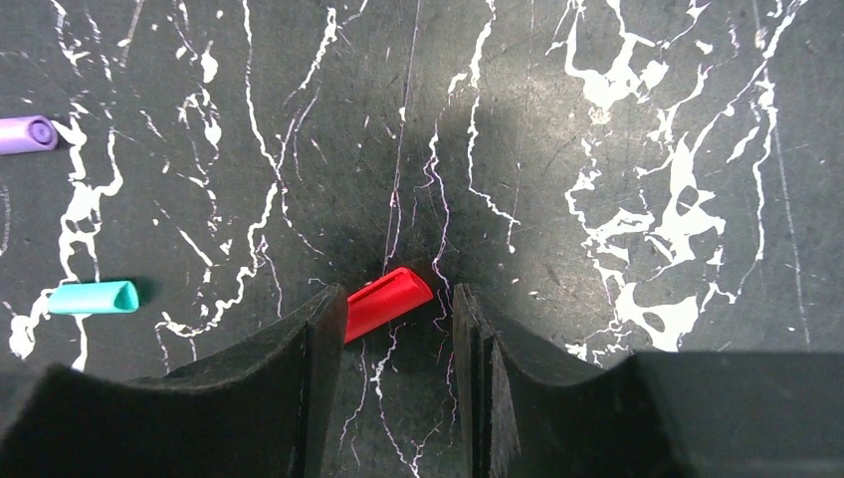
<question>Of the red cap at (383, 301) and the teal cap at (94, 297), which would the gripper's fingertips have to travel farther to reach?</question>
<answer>The teal cap.</answer>
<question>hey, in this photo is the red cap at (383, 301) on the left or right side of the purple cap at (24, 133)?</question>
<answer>Right.</answer>
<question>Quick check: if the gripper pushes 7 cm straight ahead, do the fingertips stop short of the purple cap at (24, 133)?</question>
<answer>No.</answer>
